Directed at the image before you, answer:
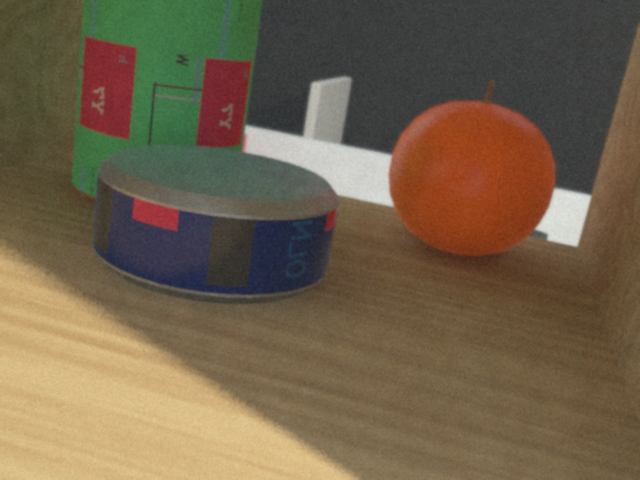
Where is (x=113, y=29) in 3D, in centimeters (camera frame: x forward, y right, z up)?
(28.6, -8.1, 8.2)

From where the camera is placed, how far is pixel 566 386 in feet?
0.711

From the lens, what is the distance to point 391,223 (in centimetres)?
36.4

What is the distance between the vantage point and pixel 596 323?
0.897 ft

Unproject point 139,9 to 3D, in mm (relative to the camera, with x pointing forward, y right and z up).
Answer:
(281, -69, 89)

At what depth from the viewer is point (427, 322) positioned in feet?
0.811

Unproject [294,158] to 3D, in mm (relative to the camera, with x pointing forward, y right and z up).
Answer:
(1382, -48, 154)

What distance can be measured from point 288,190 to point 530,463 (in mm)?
117

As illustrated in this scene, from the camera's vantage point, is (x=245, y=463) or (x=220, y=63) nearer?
(x=245, y=463)

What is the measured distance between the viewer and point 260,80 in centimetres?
341.3

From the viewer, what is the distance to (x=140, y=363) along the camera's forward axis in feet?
0.619

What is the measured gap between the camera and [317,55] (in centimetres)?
326.1

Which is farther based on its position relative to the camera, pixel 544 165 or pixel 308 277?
pixel 544 165

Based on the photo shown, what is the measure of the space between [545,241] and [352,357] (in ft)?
0.663

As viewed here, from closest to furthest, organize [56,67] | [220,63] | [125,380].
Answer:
[125,380], [220,63], [56,67]

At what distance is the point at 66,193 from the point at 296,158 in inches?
42.06

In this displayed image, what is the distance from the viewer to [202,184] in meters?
0.234

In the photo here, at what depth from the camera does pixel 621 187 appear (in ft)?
0.988

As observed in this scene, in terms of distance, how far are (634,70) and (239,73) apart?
0.179m

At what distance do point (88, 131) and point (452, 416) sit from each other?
0.643 ft

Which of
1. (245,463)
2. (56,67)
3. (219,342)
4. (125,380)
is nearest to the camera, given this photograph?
(245,463)

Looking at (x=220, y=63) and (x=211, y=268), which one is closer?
(x=211, y=268)

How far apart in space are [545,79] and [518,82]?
10.4 centimetres
